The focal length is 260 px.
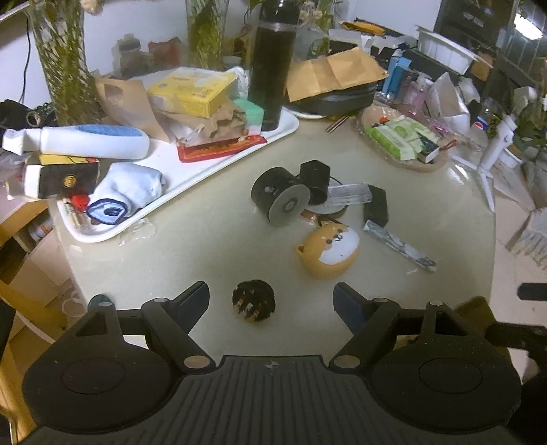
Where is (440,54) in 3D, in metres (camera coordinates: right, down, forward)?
(0.564, -0.576, 0.553)

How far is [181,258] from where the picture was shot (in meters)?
0.263

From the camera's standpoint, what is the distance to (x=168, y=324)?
80 mm

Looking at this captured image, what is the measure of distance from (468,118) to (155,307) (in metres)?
0.801

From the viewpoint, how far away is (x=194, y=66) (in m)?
0.383

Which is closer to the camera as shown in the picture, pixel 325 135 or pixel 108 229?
pixel 108 229

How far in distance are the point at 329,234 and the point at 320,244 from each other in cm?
1.5

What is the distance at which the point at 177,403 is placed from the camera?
43 millimetres

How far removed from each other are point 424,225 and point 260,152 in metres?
0.287

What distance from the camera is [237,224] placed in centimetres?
30.2

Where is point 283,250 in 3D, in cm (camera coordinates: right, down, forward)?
(1.4, 2.5, 28.8)

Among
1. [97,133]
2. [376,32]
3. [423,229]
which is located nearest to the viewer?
[97,133]

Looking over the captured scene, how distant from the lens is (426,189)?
405 mm

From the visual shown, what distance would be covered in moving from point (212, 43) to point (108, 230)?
361 mm

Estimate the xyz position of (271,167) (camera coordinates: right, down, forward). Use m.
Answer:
(0.001, -0.092, 0.378)

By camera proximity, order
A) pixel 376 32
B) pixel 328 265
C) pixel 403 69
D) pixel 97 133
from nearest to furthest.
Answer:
pixel 328 265 < pixel 97 133 < pixel 403 69 < pixel 376 32

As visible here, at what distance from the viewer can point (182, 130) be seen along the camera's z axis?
0.323 metres

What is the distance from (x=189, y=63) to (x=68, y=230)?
1.146 ft

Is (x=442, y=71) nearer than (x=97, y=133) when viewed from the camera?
No

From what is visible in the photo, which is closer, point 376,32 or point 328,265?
point 328,265

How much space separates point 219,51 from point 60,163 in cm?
33.6

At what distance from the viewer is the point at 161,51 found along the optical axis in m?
0.567

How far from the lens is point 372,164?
42.4 cm
